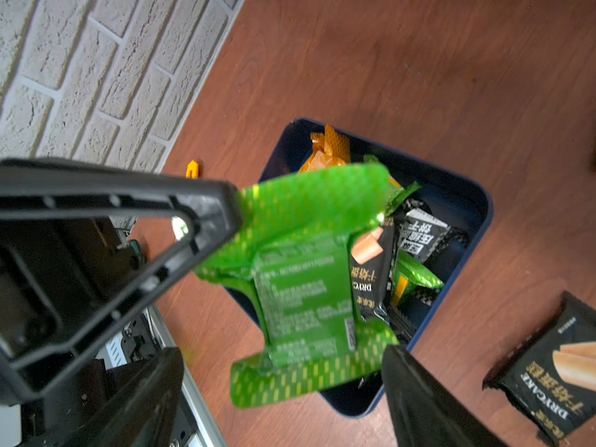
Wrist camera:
- how much further does the gripper need to advance to be level with the black packet at pixel [582, 348]
Report lengths in mm. A rough figure will do.
= 48
- how much further does the gripper need to advance to be level with the storage box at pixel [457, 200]
Report lengths in mm. A rough figure will do.
= 139
- I'm aiming for the storage box: left or right from here?
= right
